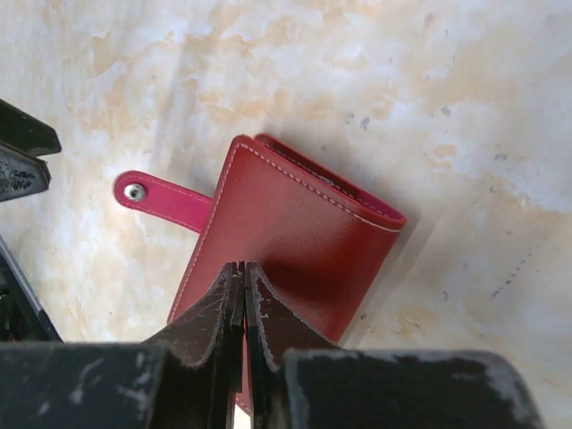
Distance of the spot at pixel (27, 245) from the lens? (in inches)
14.6
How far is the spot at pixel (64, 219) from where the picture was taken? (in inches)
12.3
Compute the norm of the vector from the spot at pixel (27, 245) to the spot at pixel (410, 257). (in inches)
15.2
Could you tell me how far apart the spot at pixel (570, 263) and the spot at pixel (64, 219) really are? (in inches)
13.1
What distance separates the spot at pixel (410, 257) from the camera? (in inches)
5.5
